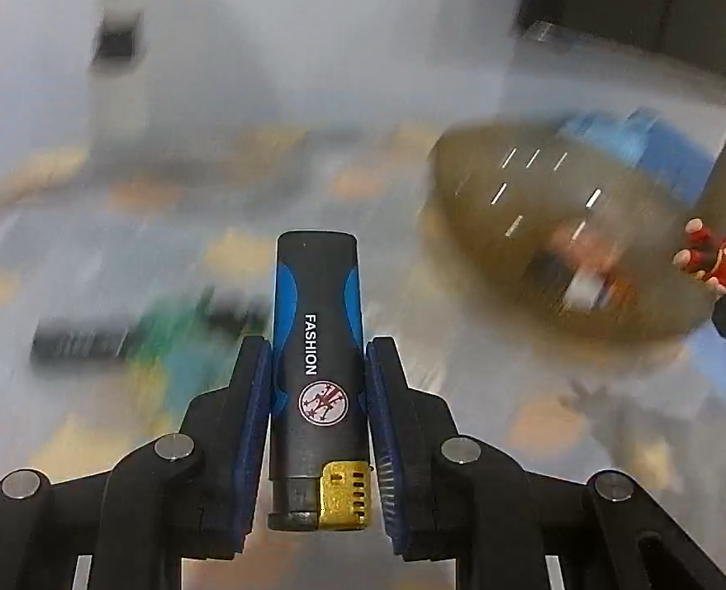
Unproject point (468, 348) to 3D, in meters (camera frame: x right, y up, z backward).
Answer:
(0.069, -0.036, -0.329)

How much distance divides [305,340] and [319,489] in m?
0.036

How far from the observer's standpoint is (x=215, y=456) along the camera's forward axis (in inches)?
3.22

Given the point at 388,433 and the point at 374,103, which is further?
the point at 374,103

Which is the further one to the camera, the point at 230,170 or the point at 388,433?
the point at 230,170

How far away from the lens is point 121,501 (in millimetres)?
65

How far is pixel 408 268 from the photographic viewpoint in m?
0.378

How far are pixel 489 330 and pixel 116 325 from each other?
242mm

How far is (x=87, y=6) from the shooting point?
31.9 centimetres

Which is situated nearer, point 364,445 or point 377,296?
point 364,445

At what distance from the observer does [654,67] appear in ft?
2.154

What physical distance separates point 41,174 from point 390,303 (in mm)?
270

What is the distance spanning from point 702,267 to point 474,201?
0.816 ft

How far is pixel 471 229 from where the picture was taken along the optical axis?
1.012 ft

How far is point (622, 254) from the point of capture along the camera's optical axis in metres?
0.424

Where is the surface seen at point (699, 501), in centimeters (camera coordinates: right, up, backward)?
(22.0, -14.3, -25.8)

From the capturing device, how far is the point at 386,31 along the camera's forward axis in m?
0.455

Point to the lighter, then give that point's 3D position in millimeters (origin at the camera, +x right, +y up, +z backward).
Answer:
[319,356], at (-10, -14, -118)
